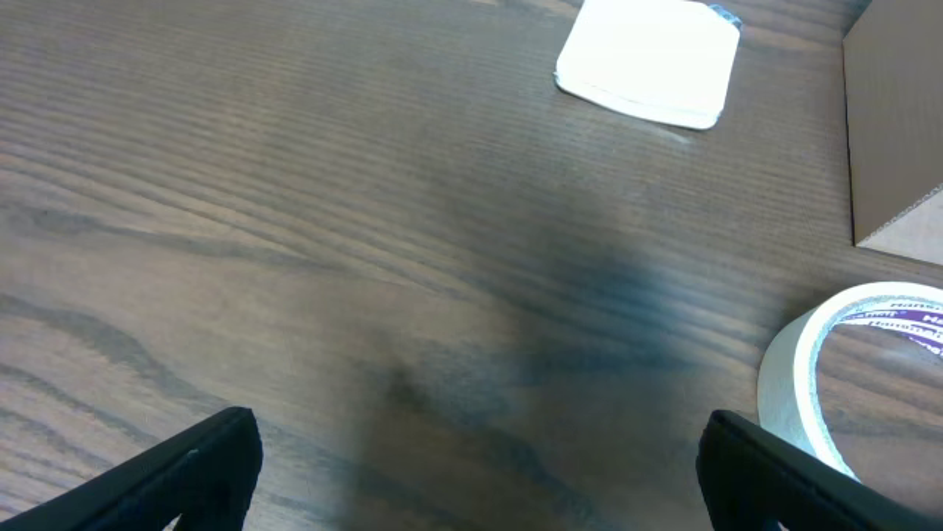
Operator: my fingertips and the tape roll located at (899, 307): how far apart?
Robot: 171 mm
